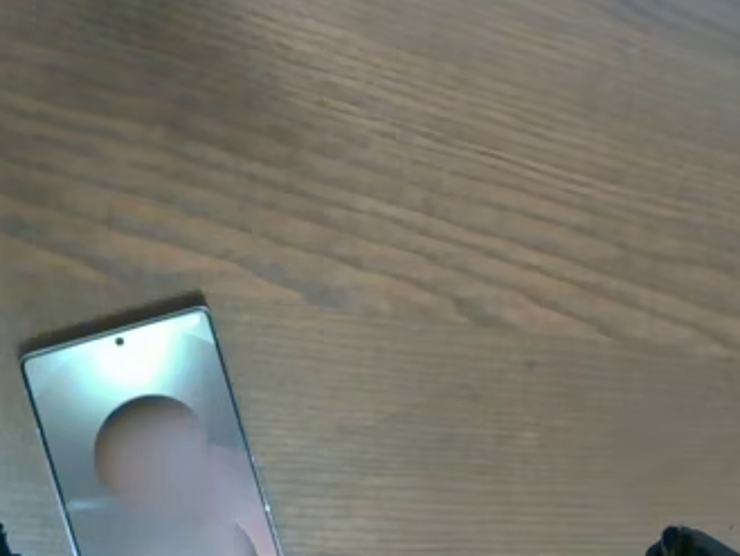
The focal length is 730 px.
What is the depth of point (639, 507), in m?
0.40
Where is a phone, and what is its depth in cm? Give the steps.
Pixel: (140, 431)
Edge pixels: (75, 549), (261, 494)
Apparent size = sqrt((261 - 75)**2 + (549 - 494)**2) = 194 px
Actual size ~ 7.4 cm
Distance = focal length * actual size / apparent size = 730 * 7.4 / 194 = 27.8 cm
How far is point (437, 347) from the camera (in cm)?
35.7
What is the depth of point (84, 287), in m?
0.29
